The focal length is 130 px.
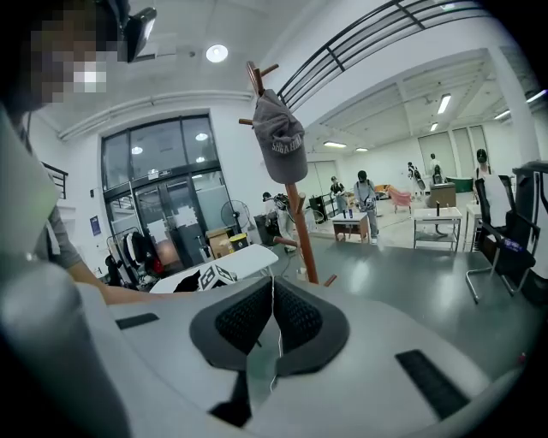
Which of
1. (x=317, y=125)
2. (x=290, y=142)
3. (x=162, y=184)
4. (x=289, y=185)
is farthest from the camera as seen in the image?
(x=162, y=184)

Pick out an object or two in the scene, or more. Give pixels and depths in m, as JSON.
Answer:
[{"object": "grey cap", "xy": [280, 132], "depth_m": 0.254}]

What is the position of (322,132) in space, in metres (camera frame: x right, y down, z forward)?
(1.188, -2.152, 2.854)

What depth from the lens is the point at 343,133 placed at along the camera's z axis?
3.166 m

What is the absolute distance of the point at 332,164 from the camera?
20.166 ft

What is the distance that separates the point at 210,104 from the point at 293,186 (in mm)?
4765

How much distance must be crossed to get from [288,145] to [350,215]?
223.9 cm

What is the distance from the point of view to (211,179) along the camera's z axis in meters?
3.386

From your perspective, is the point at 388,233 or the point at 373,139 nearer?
the point at 388,233

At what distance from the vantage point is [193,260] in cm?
305.9

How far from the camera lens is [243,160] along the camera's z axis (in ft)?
11.878

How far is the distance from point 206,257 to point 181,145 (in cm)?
317.0

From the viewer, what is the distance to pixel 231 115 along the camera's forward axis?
335.4cm

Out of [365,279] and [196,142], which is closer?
[365,279]

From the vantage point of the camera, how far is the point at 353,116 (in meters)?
2.128

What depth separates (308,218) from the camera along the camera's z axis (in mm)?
3892

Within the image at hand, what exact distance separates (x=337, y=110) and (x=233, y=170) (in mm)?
2919

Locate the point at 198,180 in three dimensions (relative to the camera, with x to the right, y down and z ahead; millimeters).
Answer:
(-2146, -1000, 3187)
